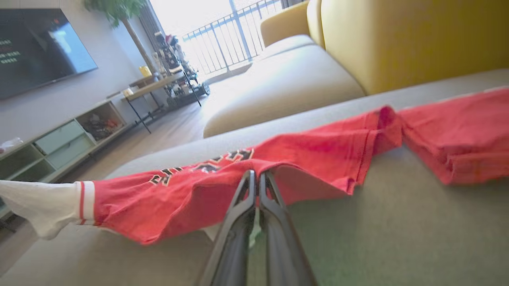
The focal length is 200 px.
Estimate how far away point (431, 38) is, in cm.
42.7
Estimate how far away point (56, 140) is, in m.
1.70
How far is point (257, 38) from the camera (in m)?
3.54
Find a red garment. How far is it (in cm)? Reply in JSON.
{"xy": [156, 205], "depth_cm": 22.9}
